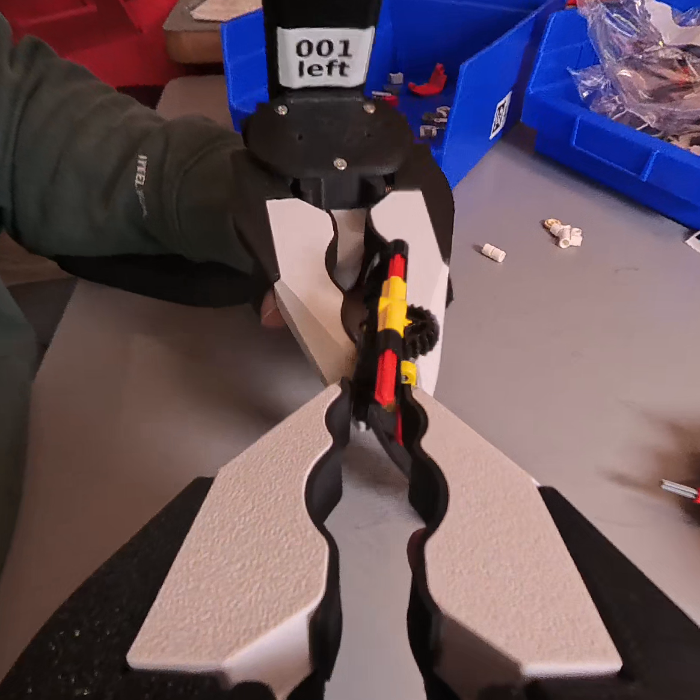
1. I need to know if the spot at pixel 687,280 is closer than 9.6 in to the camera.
No
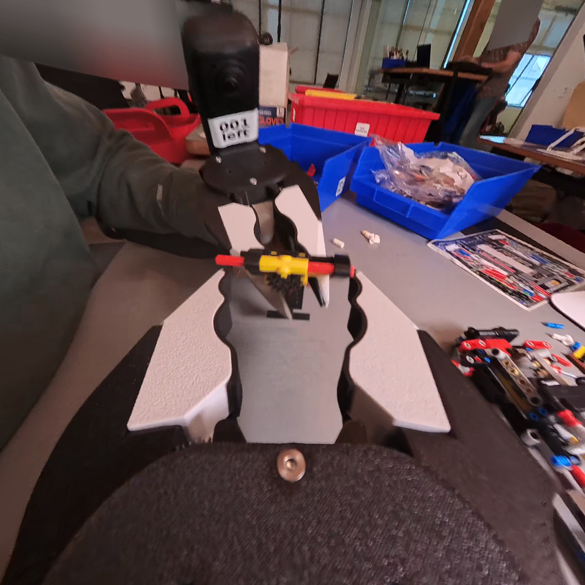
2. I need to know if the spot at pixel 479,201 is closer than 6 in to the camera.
No
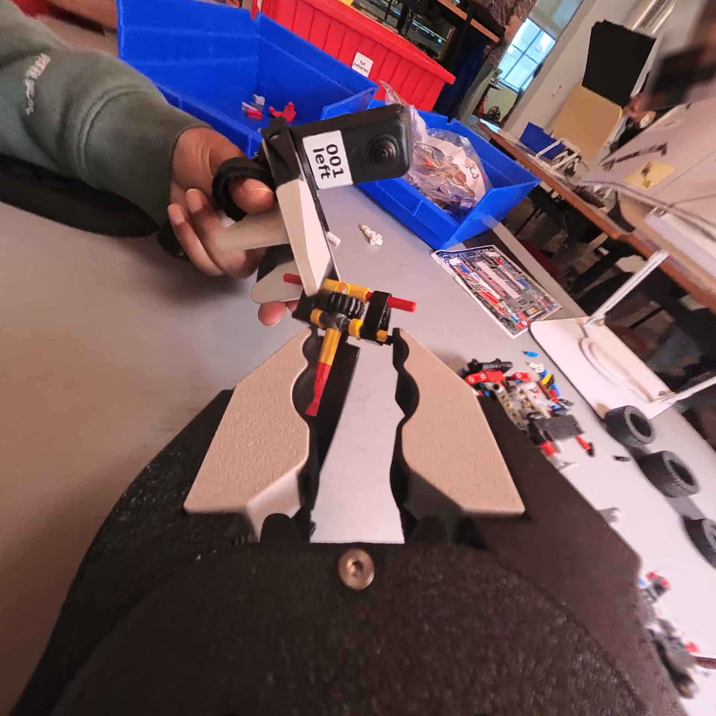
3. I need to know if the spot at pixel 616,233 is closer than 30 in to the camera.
No
